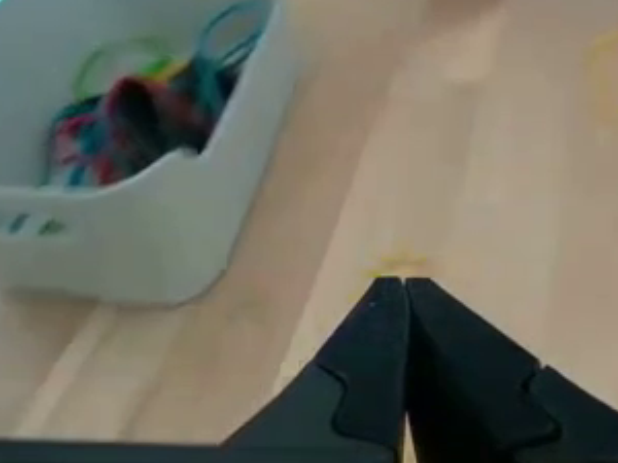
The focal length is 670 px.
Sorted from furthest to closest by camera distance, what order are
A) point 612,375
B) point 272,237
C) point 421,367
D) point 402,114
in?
point 402,114, point 272,237, point 612,375, point 421,367

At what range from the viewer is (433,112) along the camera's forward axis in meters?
0.333

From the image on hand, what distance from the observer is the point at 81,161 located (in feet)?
1.120

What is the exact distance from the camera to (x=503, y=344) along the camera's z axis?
0.264ft

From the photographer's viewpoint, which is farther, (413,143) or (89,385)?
(413,143)

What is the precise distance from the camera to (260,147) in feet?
1.034

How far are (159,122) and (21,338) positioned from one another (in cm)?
11.3

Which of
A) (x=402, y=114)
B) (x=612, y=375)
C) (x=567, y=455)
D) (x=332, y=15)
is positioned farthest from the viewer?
(x=332, y=15)

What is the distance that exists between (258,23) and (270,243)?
5.75 inches

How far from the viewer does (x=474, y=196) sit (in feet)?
0.957

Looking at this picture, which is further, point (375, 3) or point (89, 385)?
point (375, 3)

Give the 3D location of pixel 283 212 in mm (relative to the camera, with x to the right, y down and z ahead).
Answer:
(-12, -9, 306)

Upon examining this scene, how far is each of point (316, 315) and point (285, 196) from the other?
0.227 feet

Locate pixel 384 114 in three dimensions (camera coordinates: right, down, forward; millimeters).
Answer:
(38, -60, 338)

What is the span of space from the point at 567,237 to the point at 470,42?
0.145m

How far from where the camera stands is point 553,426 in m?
0.061

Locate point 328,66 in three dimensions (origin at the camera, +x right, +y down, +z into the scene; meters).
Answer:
(0.011, -0.093, 0.373)

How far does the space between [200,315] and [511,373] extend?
8.49 inches

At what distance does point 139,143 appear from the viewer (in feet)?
1.026

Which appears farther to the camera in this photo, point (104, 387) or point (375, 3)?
point (375, 3)

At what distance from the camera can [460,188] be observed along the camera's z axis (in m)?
0.296

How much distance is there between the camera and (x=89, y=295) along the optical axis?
0.286 metres

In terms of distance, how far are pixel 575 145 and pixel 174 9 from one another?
9.15 inches
